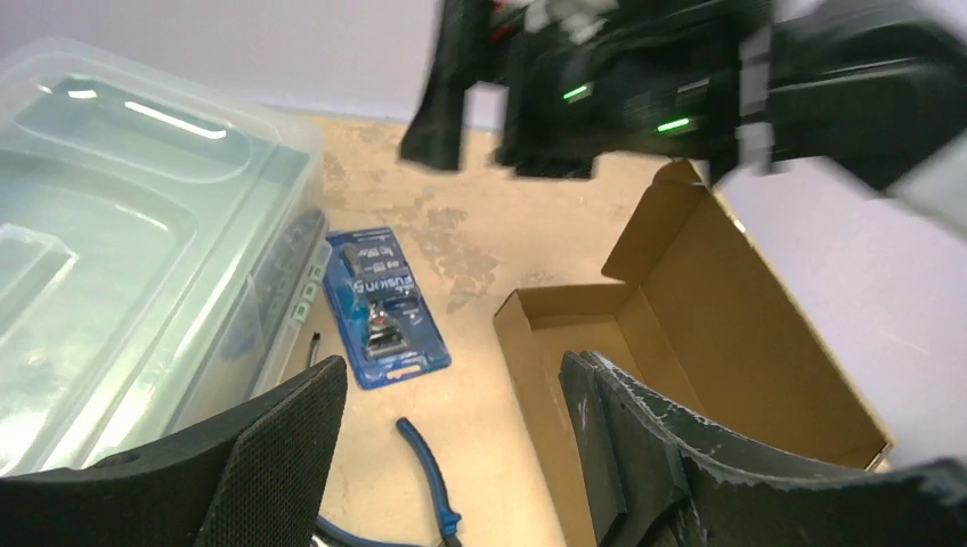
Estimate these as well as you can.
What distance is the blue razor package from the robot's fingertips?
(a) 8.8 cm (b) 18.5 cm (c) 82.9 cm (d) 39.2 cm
(d) 39.2 cm
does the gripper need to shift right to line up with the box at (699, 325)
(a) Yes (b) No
(a) Yes
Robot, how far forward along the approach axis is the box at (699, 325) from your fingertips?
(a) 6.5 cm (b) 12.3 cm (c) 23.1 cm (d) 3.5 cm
(c) 23.1 cm
